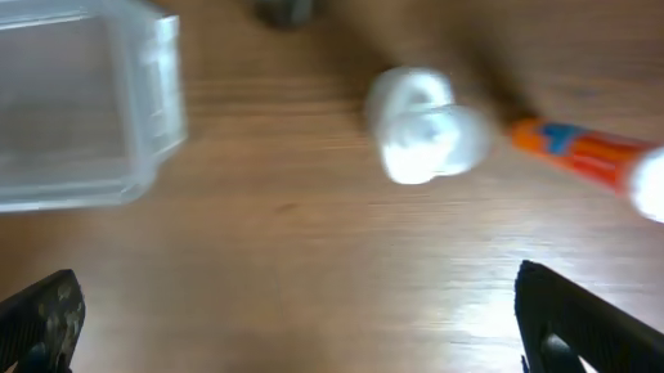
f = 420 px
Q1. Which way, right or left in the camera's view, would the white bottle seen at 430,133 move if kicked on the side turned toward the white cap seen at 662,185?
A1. Left

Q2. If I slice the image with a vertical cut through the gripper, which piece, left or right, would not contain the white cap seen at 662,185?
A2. Left

